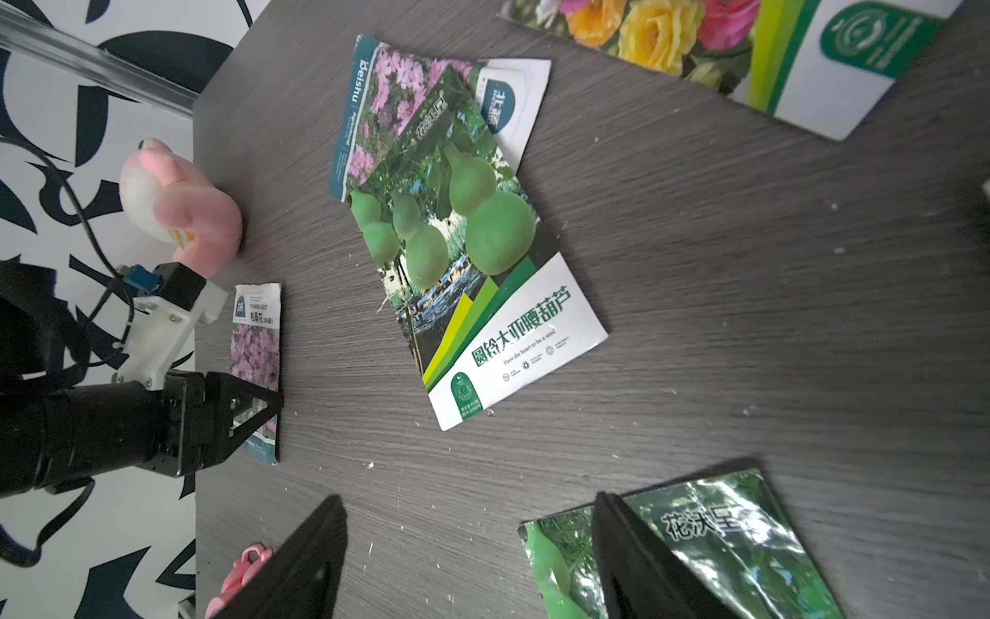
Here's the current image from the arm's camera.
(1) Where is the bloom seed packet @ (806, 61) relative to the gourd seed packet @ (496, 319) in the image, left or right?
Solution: Right
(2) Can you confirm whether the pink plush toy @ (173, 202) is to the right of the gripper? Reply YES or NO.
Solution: NO
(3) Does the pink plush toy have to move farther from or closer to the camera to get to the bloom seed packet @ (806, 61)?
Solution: Closer
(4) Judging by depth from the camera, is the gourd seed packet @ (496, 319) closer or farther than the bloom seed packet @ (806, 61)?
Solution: Farther
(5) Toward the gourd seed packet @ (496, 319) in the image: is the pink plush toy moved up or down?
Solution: Down
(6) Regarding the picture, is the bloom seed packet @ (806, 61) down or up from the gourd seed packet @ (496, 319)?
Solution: Up
